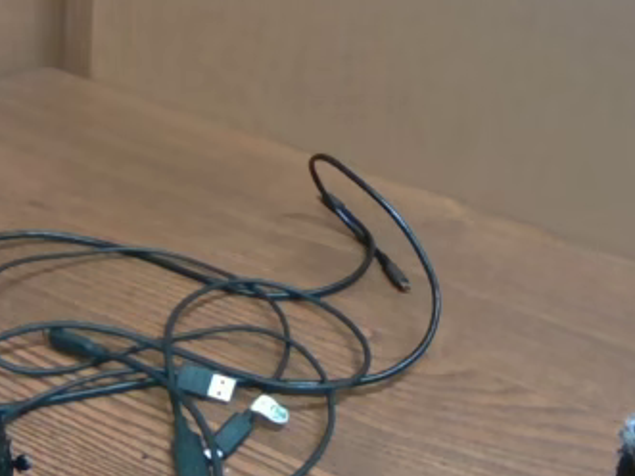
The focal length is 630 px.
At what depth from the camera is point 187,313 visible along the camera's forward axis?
1.285 feet

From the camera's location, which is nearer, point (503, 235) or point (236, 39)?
point (503, 235)

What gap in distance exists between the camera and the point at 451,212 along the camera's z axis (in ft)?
1.98

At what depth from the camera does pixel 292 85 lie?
640 millimetres

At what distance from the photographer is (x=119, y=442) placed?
0.30 meters

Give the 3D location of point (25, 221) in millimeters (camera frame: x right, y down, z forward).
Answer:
(-208, -12, 444)

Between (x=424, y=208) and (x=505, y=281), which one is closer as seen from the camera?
(x=505, y=281)

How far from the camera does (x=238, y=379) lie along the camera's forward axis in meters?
0.34

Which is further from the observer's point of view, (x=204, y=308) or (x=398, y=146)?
(x=398, y=146)

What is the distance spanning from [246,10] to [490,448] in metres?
0.48

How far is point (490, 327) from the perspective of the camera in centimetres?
44.7

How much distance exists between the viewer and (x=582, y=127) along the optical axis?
559 millimetres

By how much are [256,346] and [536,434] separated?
6.75 inches

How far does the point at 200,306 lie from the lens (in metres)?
0.40

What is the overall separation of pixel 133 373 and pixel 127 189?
219mm

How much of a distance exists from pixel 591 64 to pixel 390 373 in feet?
1.13

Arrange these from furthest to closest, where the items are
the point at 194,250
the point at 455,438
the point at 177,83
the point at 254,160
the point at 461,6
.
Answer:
1. the point at 177,83
2. the point at 254,160
3. the point at 461,6
4. the point at 194,250
5. the point at 455,438

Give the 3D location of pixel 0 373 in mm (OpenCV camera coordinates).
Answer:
(-162, 69, 320)

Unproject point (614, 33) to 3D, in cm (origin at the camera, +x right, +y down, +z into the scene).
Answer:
(25.2, -17.3, 52.0)

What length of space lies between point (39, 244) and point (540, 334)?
1.170ft

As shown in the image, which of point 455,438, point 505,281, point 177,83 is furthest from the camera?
point 177,83

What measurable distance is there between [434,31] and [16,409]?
0.46m

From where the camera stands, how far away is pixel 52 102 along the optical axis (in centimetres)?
64.1
